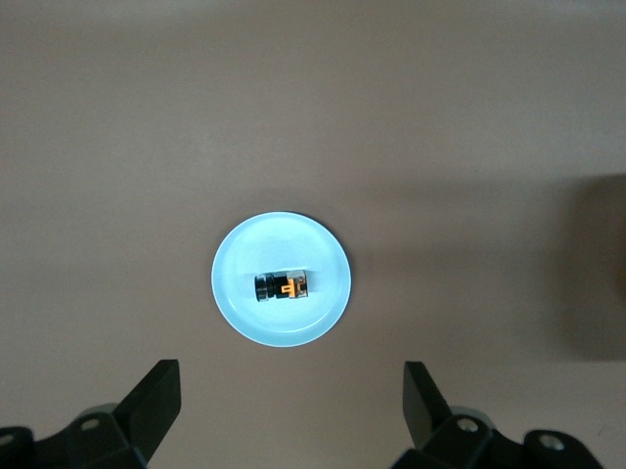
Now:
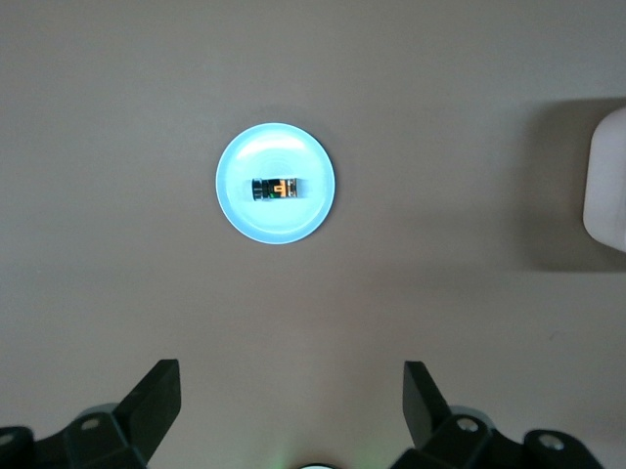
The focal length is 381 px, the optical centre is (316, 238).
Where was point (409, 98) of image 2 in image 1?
[433, 177]
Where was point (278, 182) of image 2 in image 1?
[285, 280]
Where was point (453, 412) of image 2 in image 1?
on the gripper
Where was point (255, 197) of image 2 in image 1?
[259, 298]
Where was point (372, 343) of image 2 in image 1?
[397, 447]
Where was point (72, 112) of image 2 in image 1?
[38, 202]
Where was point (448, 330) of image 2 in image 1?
hidden
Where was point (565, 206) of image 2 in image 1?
[613, 291]
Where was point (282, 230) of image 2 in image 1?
[290, 328]
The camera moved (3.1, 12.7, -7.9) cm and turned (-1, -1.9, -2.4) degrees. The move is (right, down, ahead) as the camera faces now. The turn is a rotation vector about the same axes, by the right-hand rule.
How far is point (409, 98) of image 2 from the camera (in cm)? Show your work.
In image 1: (433, 177)
Lens distortion: small
With the camera's turn undone = (433, 177) rotated by (1, 1.9, 2.4) degrees = (450, 175)
Shift in y = 175 - 98 = 77 px
Pixels from centre = 175 - 238 = -63 px
Depth = (focal length · move down - pixels from centre · move ahead) / shift = (381 · 12.7 - (-63) · (-7.9)) / 77 = (4838.7 - 497.7) / 77 = 4341 / 77 = 56.4 cm
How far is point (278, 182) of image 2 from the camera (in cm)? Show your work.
In image 1: (285, 280)
Lens distortion: small
With the camera's turn undone = (285, 280) rotated by (1, 1.9, 2.4) degrees = (296, 272)
Shift in y = 272 - 182 = 90 px
Pixels from centre = 272 - 238 = 34 px
Depth = (focal length · move down - pixels from centre · move ahead) / shift = (381 · 12.7 - 34 · (-7.9)) / 90 = (4838.7 - (-268.6)) / 90 = 5107.3 / 90 = 56.7 cm
